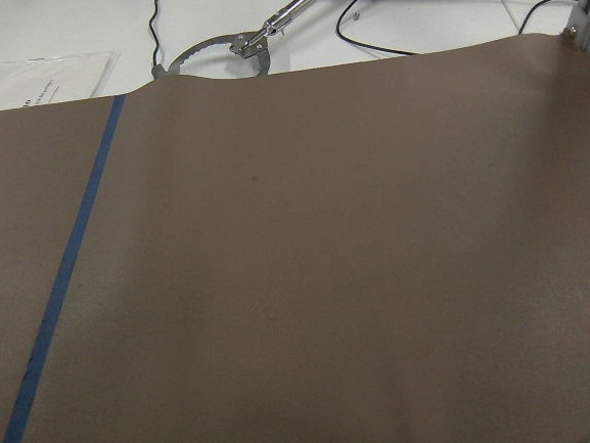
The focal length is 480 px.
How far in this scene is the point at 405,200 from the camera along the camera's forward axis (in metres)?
0.299

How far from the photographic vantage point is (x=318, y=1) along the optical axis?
2.176ft

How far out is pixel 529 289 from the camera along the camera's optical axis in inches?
9.84

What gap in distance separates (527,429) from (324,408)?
9.1 cm

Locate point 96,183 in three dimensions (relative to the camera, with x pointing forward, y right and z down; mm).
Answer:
(348, -144, -28)

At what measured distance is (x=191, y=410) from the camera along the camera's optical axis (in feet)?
0.773

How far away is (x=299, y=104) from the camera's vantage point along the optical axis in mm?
370

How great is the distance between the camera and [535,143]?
31.2 centimetres

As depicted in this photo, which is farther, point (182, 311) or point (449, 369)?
point (182, 311)

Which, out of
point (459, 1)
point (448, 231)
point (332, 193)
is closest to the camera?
point (448, 231)

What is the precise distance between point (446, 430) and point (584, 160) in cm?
19.4

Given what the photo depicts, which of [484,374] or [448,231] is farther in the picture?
[448,231]

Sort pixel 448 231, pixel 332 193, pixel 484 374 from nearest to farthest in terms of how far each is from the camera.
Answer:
pixel 484 374 → pixel 448 231 → pixel 332 193

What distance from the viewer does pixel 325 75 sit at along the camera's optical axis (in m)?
0.387

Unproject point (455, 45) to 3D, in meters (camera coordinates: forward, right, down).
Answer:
(0.563, 0.189, -0.207)

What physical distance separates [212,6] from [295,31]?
0.153m

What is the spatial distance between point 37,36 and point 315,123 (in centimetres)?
57.7

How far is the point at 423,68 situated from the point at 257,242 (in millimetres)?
200

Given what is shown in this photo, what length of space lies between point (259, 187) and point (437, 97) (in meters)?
0.149

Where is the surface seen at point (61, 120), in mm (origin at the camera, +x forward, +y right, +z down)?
(401, -195, -85)

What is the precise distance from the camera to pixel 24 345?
27.3 cm

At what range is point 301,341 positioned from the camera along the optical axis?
25.0 cm

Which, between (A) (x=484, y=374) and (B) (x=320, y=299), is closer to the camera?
(A) (x=484, y=374)
